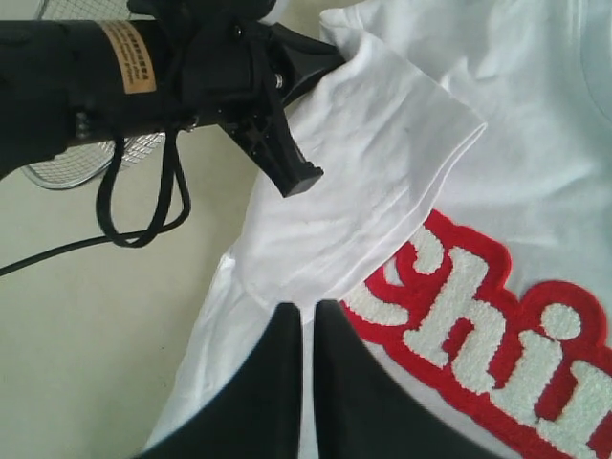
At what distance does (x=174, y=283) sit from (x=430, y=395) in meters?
0.213

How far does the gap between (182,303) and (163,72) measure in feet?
0.702

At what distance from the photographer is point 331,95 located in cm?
30.3

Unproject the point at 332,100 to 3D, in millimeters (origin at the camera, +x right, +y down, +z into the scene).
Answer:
(18, -69, 304)

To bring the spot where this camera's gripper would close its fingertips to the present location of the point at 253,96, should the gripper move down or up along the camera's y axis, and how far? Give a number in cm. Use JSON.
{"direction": "up", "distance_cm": 8.8}

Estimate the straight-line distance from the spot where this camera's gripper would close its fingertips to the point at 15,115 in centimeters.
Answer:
13.3

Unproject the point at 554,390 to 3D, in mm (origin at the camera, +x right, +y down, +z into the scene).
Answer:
(121, 88, 229)

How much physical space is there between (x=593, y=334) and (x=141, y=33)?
248 mm

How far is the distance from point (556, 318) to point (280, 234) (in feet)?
0.527

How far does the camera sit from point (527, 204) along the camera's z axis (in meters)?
0.253

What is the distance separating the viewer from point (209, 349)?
13.09 inches

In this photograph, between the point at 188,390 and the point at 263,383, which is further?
the point at 188,390

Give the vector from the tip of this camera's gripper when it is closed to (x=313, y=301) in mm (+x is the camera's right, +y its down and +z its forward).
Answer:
(4, 25, 174)

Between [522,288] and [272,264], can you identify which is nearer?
[522,288]

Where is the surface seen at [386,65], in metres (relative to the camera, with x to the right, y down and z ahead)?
(0.053, -0.090, 0.300)

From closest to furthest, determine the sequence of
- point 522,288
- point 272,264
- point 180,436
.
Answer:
point 180,436, point 522,288, point 272,264

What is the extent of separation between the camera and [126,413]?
0.372m

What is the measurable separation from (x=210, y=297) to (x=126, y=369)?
0.104 meters

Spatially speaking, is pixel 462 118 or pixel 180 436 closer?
pixel 180 436

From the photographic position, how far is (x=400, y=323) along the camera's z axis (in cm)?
27.2

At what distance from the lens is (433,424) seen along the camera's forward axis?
0.068 m

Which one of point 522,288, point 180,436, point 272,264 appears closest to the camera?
point 180,436

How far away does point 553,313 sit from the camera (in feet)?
0.773

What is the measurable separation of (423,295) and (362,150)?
94mm

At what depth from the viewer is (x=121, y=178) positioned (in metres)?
0.433

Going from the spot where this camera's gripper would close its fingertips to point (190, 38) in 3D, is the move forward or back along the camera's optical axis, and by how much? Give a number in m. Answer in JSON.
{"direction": "forward", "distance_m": 0.082}

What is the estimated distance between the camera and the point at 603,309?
0.746 ft
